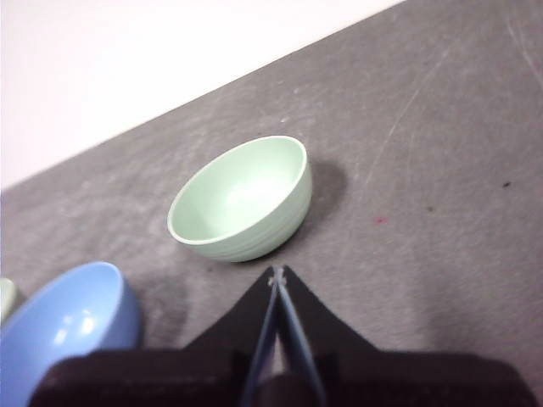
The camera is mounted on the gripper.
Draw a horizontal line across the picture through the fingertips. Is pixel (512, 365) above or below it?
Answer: In the picture, pixel (512, 365) is below the fingertips.
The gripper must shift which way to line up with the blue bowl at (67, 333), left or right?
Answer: The answer is left.
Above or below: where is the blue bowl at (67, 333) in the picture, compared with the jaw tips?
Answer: The blue bowl at (67, 333) appears below the jaw tips in the picture.
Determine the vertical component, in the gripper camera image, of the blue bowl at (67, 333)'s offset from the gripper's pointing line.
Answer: I'd say 16.8 centimeters down.
